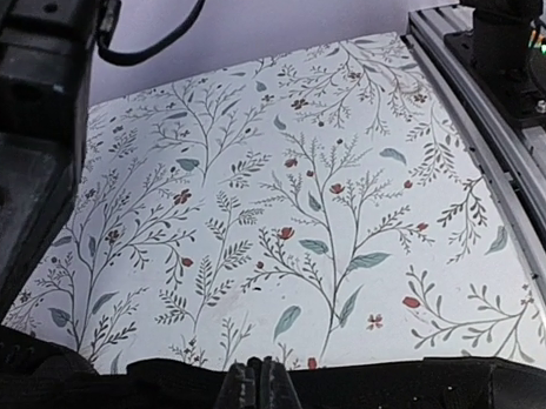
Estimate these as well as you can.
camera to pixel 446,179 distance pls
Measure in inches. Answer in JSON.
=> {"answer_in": 11.5}
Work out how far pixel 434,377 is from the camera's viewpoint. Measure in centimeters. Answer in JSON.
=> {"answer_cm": 16.2}
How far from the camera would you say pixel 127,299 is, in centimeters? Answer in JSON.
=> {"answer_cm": 29.3}
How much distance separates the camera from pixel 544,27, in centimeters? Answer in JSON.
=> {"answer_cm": 39.7}
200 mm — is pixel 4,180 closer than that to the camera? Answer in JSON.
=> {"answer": true}
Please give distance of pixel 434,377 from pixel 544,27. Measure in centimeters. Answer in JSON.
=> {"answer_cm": 47.0}
